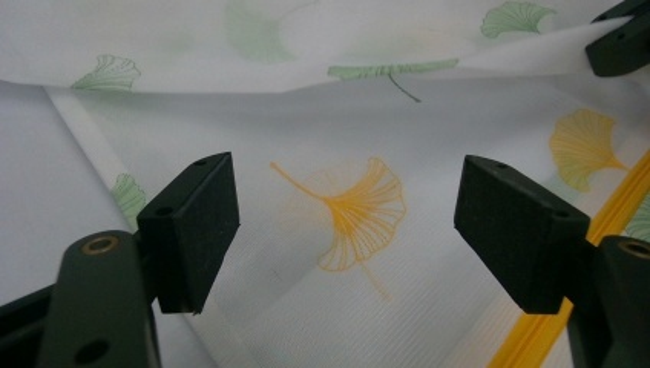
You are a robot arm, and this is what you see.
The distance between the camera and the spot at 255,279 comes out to 12.6 cm.
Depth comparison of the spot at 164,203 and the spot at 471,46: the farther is the spot at 471,46.
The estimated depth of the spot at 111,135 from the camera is 15.8 cm.
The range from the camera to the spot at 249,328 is 11.7 cm.
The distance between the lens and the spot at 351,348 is 11.5 cm.
